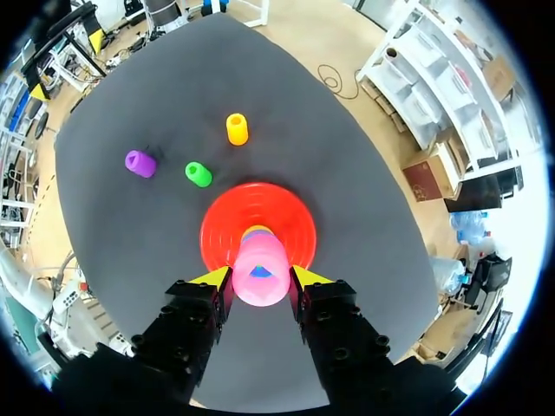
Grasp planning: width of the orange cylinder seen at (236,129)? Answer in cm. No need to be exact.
I'd put it at 3 cm.
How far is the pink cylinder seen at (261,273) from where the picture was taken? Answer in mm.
113 mm or so.
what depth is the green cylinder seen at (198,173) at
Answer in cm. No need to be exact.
Looks like 23 cm.
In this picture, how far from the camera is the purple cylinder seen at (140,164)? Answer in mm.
Its depth is about 226 mm.
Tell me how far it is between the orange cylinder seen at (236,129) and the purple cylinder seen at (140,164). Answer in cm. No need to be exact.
My estimate is 16 cm.
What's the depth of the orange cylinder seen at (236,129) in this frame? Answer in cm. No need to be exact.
About 24 cm from the camera.
